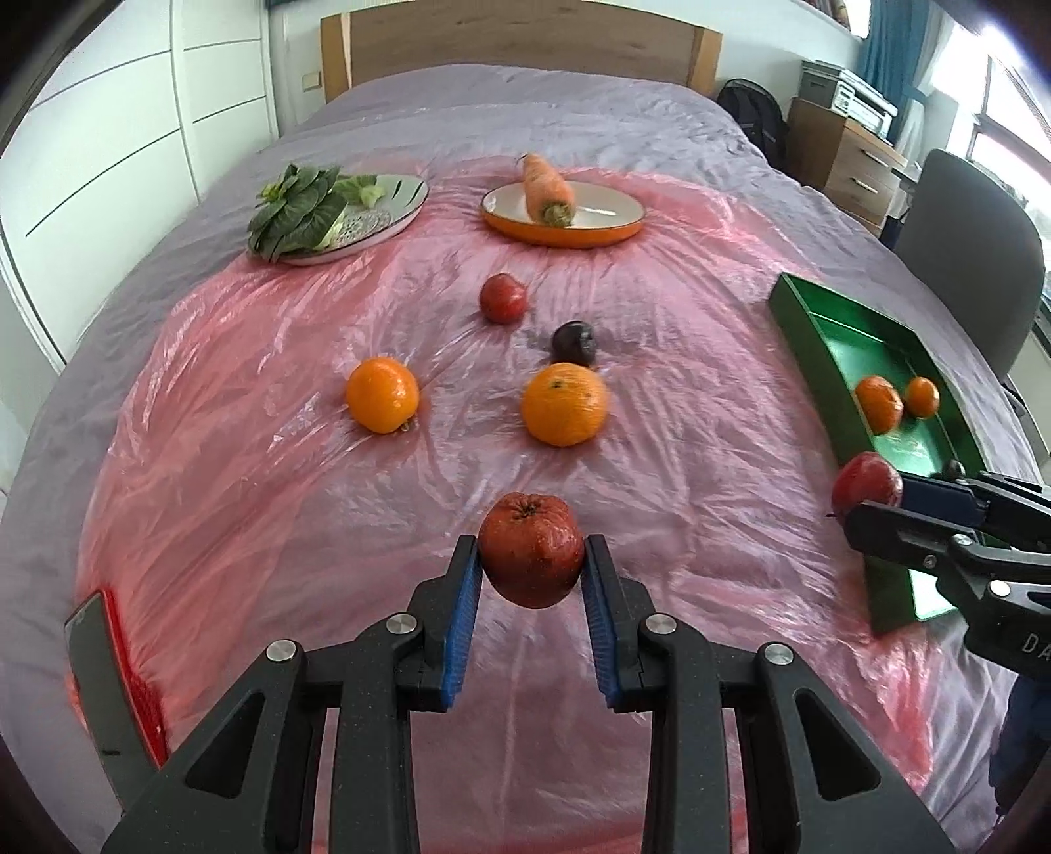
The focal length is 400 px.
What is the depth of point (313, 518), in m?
0.173
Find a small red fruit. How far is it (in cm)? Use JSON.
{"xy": [503, 298], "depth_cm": 25.2}
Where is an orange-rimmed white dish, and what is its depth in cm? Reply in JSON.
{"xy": [611, 213], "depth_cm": 37.6}
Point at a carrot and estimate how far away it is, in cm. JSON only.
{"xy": [547, 186], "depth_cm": 32.9}
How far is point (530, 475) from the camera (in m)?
0.198
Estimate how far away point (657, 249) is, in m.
0.337
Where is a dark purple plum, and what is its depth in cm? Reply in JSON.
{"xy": [573, 341], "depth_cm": 23.7}
